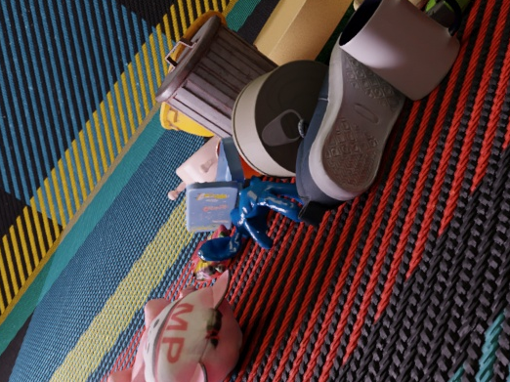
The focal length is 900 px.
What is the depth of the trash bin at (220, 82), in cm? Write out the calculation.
Edges: (216, 14), (157, 102)
Real size parallel to the image plane: about 13.5 cm
Apparent size = sqrt((216 - 157)^2 + (102 - 14)^2) = 106 px
Distance from the camera = focal length * real size / apparent size = 900 * 13.5 / 106 = 114.6 cm
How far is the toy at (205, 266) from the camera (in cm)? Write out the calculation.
Edges: (216, 228), (209, 282)
Real size parallel to the image plane: about 6.9 cm
Apparent size = sqrt((216 - 209)^2 + (282 - 228)^2) = 54 px
Distance from the camera = focal length * real size / apparent size = 900 * 6.9 / 54 = 115.0 cm
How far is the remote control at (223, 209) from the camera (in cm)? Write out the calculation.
Edges: (191, 204), (247, 204)
Real size parallel to the image plane: about 8.2 cm
Apparent size = 247 - 191 = 56 px
Distance from the camera = focal length * real size / apparent size = 900 * 8.2 / 56 = 131.8 cm
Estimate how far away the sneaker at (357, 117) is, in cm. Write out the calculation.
Edges: (361, 62), (312, 205)
Real size parallel to the image plane: about 15.8 cm
Apparent size = sqrt((361 - 312)^2 + (205 - 62)^2) = 151 px
Distance from the camera = focal length * real size / apparent size = 900 * 15.8 / 151 = 94.2 cm
